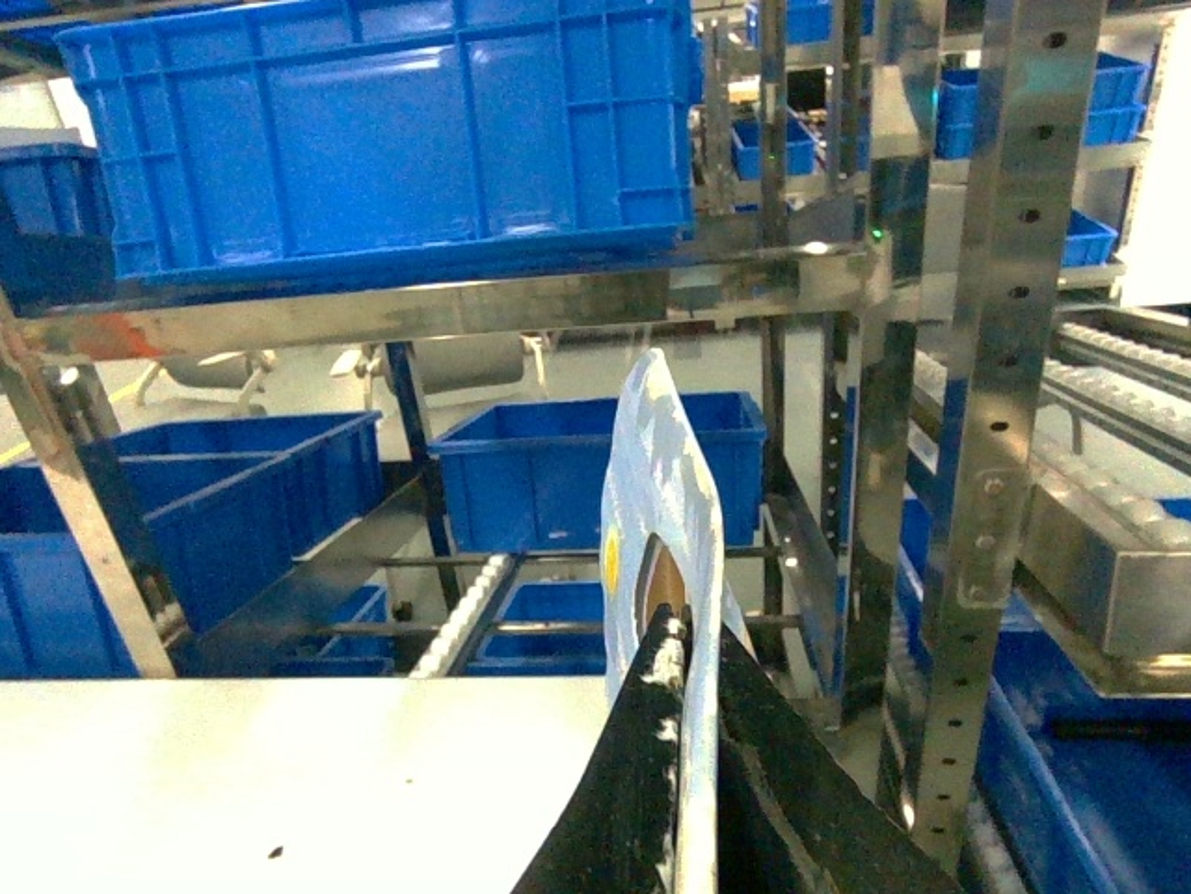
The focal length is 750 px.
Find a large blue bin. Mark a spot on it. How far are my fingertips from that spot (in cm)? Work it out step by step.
Where the fingertips would meet: at (682, 631), depth ≈ 10.0 cm
Large blue bin: at (307, 138), depth ≈ 50.3 cm
Forward = object depth − fingertip depth = 50.3 − 10.0 = 40.3 cm
Right of the fingertips ≈ -21.7 cm
Down from the fingertips ≈ -24.1 cm
Total distance = √(forward² + right² + down²) = √(40.3² + (-21.7)² + (-24.1)²) = 51.7 cm
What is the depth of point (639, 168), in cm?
49.3
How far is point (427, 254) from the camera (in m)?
0.51
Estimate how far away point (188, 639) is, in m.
0.74
